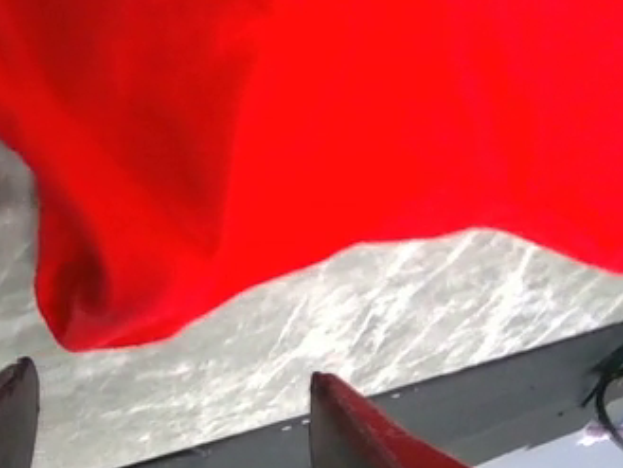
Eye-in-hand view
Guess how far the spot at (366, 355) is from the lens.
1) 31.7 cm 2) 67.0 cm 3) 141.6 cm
1
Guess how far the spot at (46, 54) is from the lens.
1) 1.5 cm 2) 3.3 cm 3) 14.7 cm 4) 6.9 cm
3
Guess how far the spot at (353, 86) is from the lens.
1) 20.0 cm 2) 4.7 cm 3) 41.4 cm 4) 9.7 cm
1
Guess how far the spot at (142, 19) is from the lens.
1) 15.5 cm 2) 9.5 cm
1
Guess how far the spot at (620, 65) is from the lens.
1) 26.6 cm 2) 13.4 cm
1
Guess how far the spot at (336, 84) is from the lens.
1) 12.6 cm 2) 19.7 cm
2
